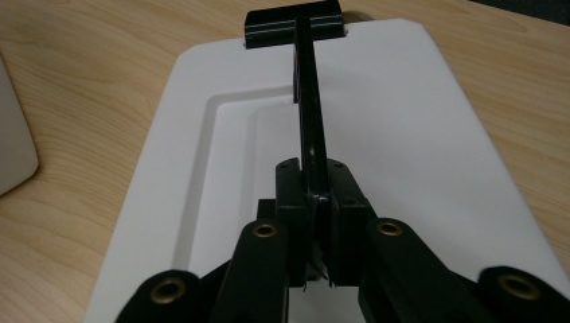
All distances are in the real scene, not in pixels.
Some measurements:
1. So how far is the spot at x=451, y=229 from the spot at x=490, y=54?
20.7 centimeters.
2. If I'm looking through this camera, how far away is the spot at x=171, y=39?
28.3 centimeters.
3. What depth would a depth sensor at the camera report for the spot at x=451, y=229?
11.8 centimeters.
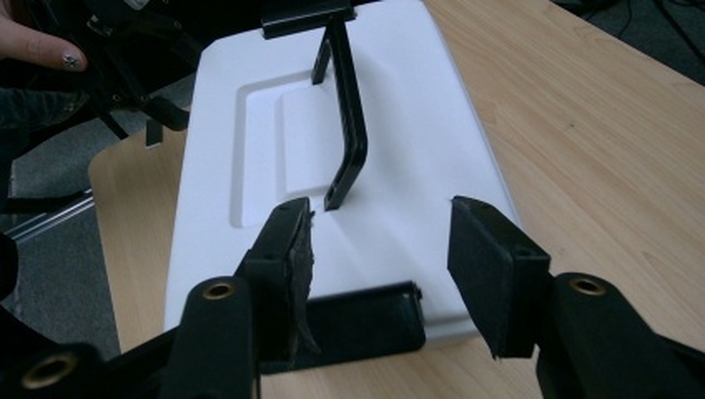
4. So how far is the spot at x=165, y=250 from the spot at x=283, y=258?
33.9 centimeters.
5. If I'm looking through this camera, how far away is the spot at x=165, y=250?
36.2 centimeters.
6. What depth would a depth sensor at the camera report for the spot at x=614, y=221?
29.8 centimeters.
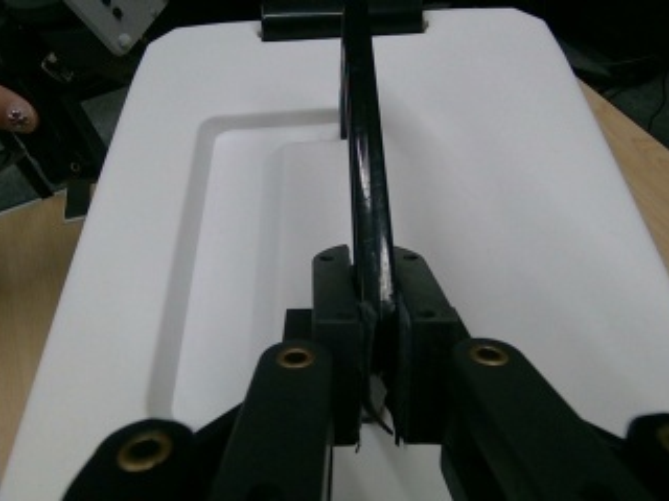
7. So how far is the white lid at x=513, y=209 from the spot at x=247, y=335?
9.9 centimeters.
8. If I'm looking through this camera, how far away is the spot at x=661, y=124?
138.1 centimeters.
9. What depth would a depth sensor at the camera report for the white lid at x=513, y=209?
15.8 centimeters.
